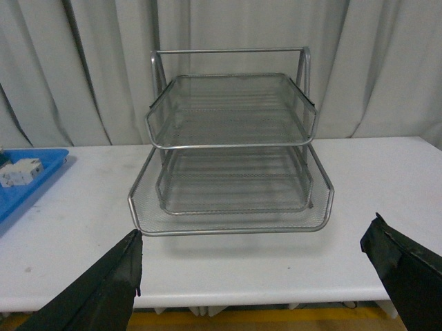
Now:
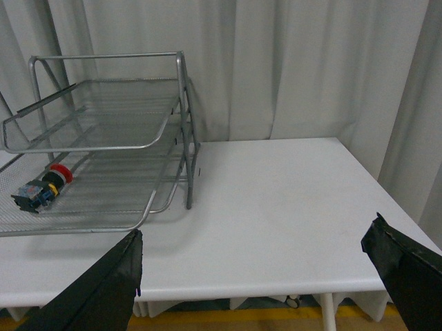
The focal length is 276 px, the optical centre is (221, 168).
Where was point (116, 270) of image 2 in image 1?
on the gripper
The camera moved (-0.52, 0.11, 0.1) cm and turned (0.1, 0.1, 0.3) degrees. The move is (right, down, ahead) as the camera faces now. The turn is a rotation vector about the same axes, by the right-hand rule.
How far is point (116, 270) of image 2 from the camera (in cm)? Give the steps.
Same point in image 1: it moves with the camera, so can't triangulate
Estimated depth ≈ 7.9 cm
